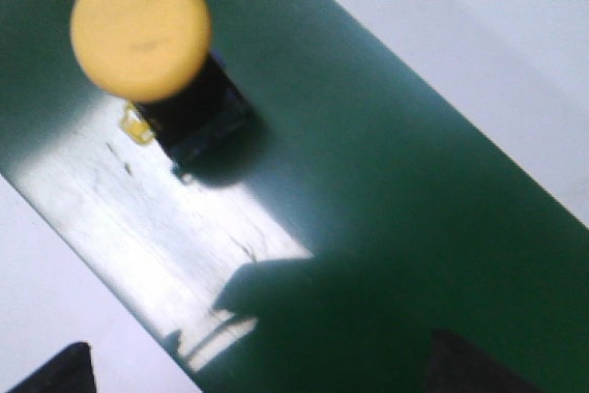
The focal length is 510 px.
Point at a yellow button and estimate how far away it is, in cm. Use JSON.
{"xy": [141, 49], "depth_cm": 10.5}
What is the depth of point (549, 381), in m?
0.191
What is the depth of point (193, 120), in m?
0.168
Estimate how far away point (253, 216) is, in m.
0.204
